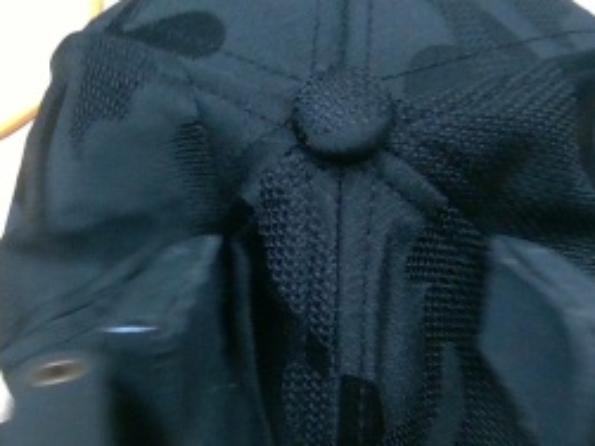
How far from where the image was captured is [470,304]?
0.303 ft

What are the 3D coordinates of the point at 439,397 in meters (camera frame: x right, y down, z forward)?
(0.026, 0.031, 0.091)

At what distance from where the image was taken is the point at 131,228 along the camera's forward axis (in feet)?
0.322

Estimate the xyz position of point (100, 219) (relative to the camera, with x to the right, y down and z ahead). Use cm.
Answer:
(-3.7, -0.1, 9.9)

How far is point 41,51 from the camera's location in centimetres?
26.1

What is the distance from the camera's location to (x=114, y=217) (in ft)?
0.324

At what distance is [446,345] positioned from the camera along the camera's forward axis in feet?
0.301

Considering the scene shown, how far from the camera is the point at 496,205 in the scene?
0.313 ft

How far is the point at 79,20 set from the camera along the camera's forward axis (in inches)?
10.45

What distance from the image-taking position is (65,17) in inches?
10.51

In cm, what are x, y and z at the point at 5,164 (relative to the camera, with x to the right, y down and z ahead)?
(-13.4, -2.7, 24.0)

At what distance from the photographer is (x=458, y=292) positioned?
9.3 centimetres
